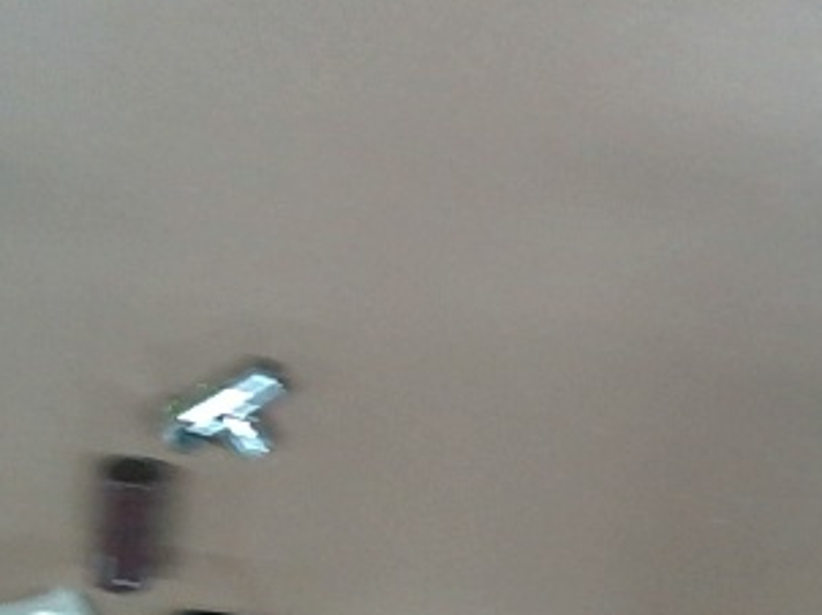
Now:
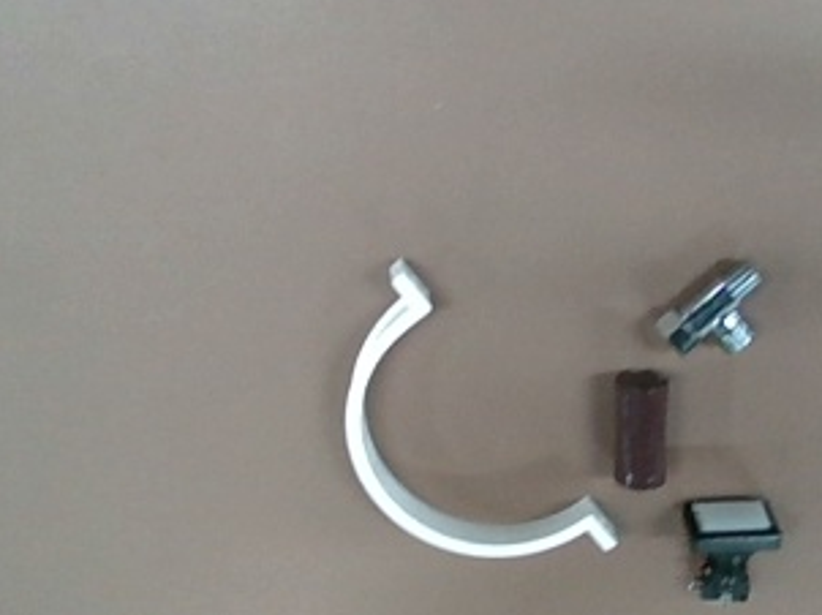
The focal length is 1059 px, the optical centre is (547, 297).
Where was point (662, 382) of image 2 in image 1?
[160, 477]
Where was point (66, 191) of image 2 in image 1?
out of view
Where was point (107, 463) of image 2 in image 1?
out of view
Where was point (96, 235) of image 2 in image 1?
out of view
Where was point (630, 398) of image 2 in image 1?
[112, 489]
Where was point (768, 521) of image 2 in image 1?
out of view
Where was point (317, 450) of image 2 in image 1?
out of view
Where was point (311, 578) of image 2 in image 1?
out of view
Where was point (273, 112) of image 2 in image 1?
out of view
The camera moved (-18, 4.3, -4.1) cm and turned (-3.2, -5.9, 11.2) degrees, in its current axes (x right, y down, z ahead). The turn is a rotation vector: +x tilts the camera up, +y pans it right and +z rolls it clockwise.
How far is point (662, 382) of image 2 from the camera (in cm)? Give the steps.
Same point in image 1: (160, 477)
Lens distortion: small
Corrected for the turn = (160, 477) rotated by (3.2, 5.9, -11.2) degrees = (316, 471)
Disparity in x = 316 - 662 = -346 px
Pixels from centre = 316 - 547 = -231 px
Depth = (focal length × move right - pixels from centre × move ahead) / disparity = (1059 × (-18) - (-231) × (-4.1)) / (-346) = (-19062 - 947.1) / (-346) = -20009.1 / (-346) = 57.8 cm
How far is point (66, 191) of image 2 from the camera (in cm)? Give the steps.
Same point in image 1: out of view, so can't triangulate
Depth ≈ 53.5 cm
